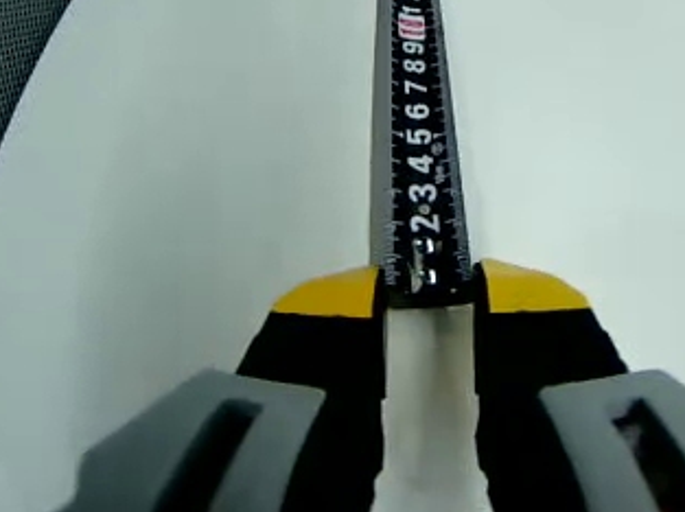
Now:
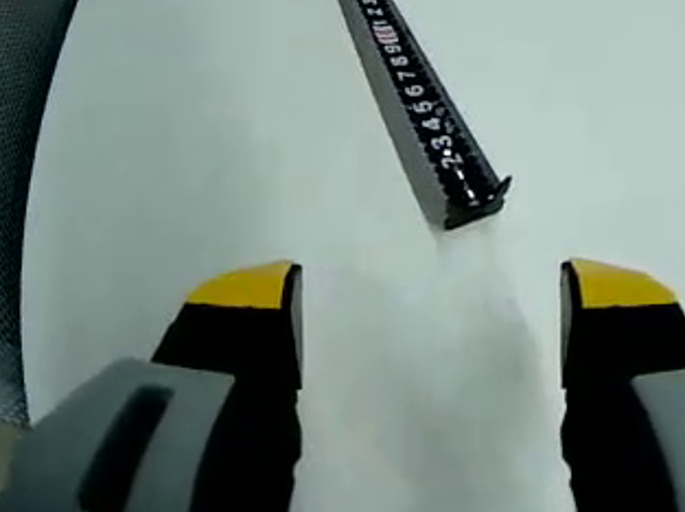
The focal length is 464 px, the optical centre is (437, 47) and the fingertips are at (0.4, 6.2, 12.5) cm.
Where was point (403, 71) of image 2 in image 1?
[414, 80]
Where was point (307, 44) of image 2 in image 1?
[326, 17]
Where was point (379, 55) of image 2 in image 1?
[392, 53]
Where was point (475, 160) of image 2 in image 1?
[451, 201]
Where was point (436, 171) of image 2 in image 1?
[397, 202]
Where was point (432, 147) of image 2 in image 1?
[409, 174]
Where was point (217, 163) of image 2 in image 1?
[200, 136]
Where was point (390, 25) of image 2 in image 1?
[423, 15]
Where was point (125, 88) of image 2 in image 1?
[133, 28]
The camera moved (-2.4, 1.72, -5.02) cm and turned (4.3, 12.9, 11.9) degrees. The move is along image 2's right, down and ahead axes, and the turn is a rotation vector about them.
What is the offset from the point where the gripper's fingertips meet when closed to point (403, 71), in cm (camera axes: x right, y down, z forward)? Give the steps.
Match in image 1: (414, 80)
Lens distortion: small
Without the rotation = (414, 80) rotated by (-4.3, -12.9, -11.9) degrees = (318, 132)
Parallax in x = 318 − 403 = -85 px
Pixels from centre = 318 − 437 = -119 px
Depth = (focal length × move right − pixels from centre × move ahead) / parallax = (464 × (-2.4) − (-119) × (-5.02)) / (-85) = (-1113.6 − 597.38) / (-85) = -1710.98 / (-85) = 20.1 cm
Right of the camera = (x − centre x) × depth / focal length = (403 − 437) × 20.1 / 464 = -1.5 cm
Down from the camera = (y − centre y) × depth / focal length = (71 − 47) × 20.1 / 464 = 1.0 cm
Offset = (right, down, depth) − fingertips = (-1.5, 1.0, 20.1) − (0.4, 6.2, 12.5) = (-1.9, -5.2, 7.6) cm
Between the fingers? no
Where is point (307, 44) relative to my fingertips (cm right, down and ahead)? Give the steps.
Match in image 1: (326, 17)
Lens distortion: small
Without the rotation = (326, 17) rotated by (-4.3, -12.9, -11.9) degrees = (207, 88)
Parallax in x = 207 − 307 = -100 px
Pixels from centre = 207 − 437 = -230 px
Depth = (focal length × move right − pixels from centre × move ahead) / parallax = (464 × (-2.4) − (-230) × (-5.02)) / (-100) = (-1113.6 − 1154.6) / (-100) = -2268.2 / (-100) = 22.7 cm
Right of the camera ≈ -6.5 cm
Down from the camera ≈ -0.1 cm
Offset = (right, down, depth) − fingertips = (-6.5, -0.1, 22.7) − (0.4, 6.2, 12.5) = (-6.9, -6.3, 10.2) cm
Between the fingers? no
